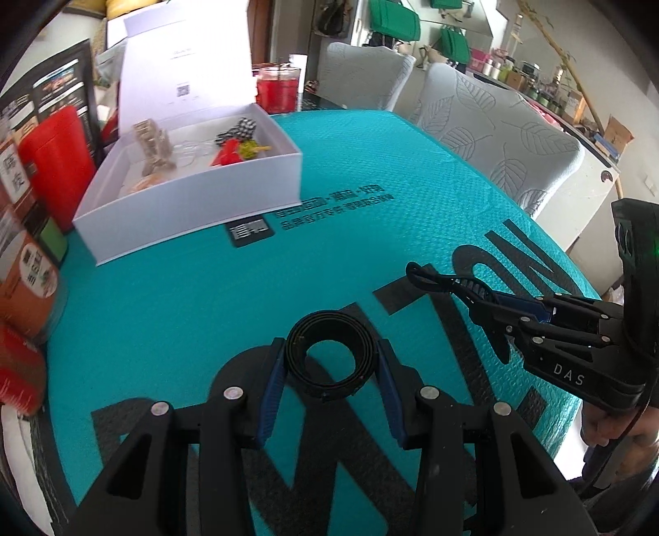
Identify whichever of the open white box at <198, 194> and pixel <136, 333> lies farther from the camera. open white box at <198, 194>
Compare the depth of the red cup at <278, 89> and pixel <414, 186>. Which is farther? red cup at <278, 89>
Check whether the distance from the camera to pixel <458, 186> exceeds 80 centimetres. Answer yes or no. No
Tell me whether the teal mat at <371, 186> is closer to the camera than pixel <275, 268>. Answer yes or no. No
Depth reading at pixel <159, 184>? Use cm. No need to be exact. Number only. 16
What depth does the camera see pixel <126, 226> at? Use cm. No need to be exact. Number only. 17
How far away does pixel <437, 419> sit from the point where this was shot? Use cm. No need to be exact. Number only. 6
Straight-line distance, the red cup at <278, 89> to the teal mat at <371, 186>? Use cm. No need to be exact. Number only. 30
